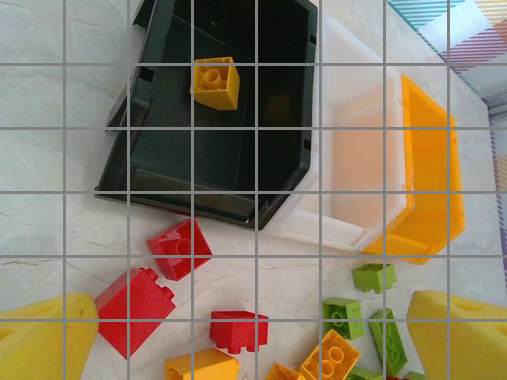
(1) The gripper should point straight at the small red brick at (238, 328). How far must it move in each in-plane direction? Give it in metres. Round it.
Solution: left 0.01 m, down 0.11 m
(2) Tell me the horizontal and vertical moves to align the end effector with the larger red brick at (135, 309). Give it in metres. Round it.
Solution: left 0.07 m, down 0.07 m
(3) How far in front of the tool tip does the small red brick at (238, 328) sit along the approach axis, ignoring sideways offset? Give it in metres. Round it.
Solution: 0.08 m
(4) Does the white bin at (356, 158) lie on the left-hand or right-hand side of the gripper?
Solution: right
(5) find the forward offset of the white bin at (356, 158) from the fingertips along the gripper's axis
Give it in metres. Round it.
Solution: 0.23 m
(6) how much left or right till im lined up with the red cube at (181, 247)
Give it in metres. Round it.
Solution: left 0.05 m
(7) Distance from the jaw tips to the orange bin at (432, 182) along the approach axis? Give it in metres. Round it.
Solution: 0.27 m
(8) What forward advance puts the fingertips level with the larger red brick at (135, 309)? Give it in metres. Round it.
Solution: 0.06 m
